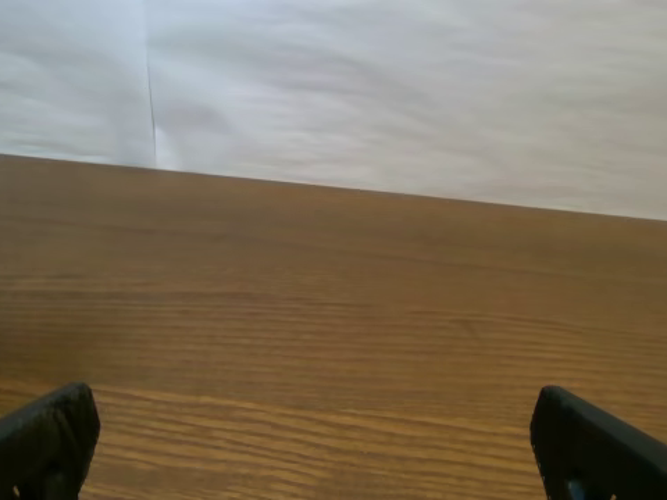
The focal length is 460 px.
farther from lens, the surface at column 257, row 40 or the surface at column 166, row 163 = surface at column 166, row 163
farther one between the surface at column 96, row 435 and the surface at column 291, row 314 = surface at column 291, row 314
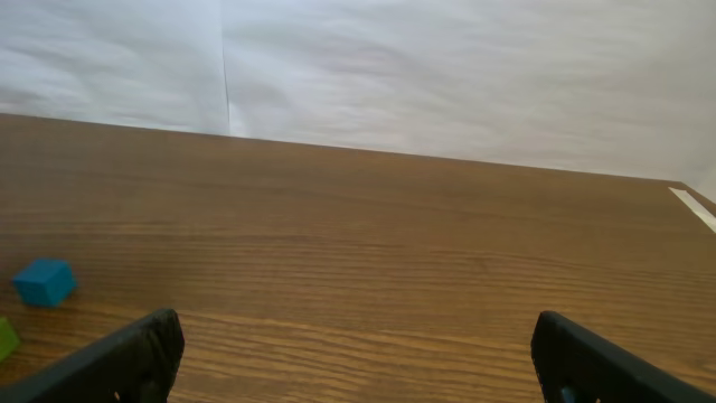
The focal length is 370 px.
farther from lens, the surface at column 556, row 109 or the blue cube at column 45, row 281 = surface at column 556, row 109
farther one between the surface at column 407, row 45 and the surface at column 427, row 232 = surface at column 407, row 45
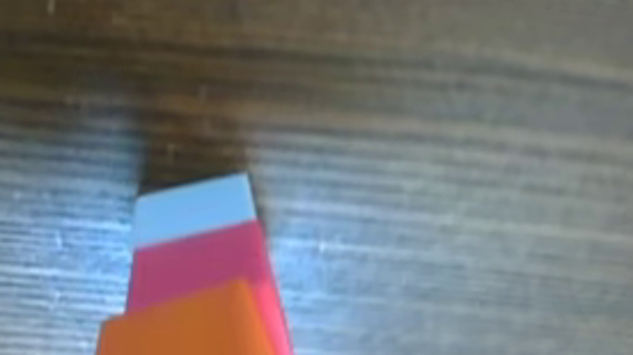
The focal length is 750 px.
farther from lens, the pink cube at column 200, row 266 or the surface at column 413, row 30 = surface at column 413, row 30
